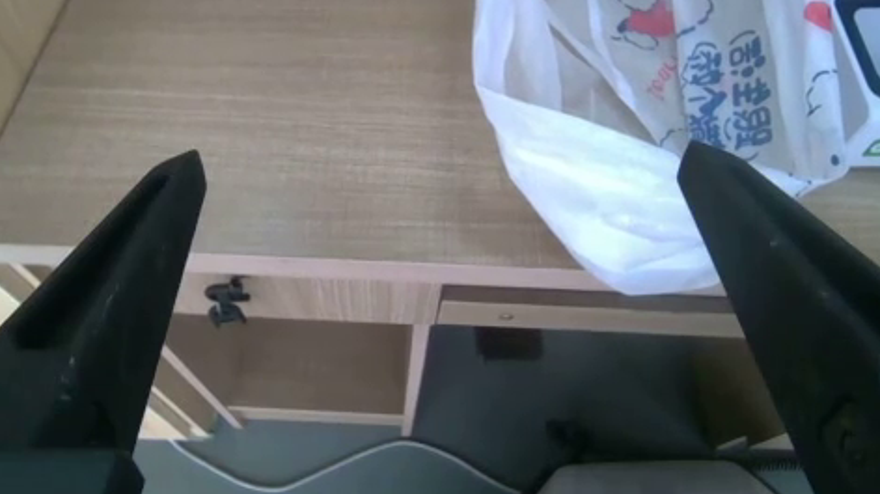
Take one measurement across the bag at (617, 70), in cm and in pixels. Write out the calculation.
Actual span ≈ 22.5 cm
Opposite edges: (474, 70), (838, 70)
Span in pixels = 838 - 474 = 364 px
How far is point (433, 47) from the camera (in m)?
0.497
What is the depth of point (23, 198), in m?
0.411
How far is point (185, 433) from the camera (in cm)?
92.2
